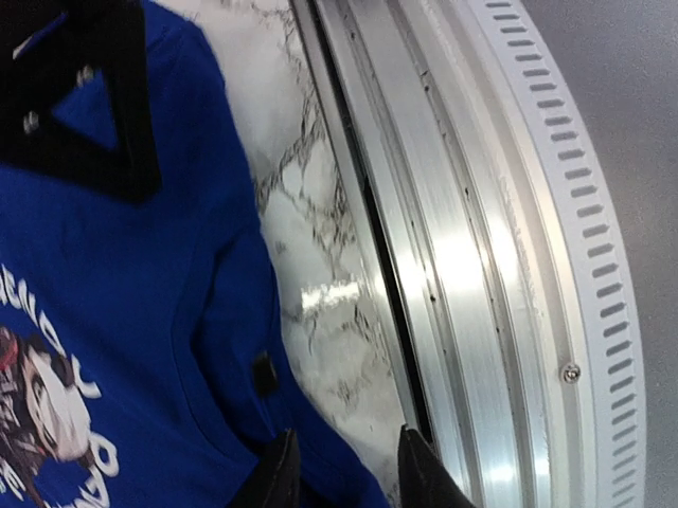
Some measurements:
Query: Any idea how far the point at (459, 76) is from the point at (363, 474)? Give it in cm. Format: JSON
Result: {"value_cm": 21.0}
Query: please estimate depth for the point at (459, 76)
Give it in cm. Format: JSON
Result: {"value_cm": 16.8}
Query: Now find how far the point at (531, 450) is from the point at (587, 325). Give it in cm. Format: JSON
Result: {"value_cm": 7.1}
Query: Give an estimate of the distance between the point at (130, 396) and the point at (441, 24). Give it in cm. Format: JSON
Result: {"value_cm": 27.7}
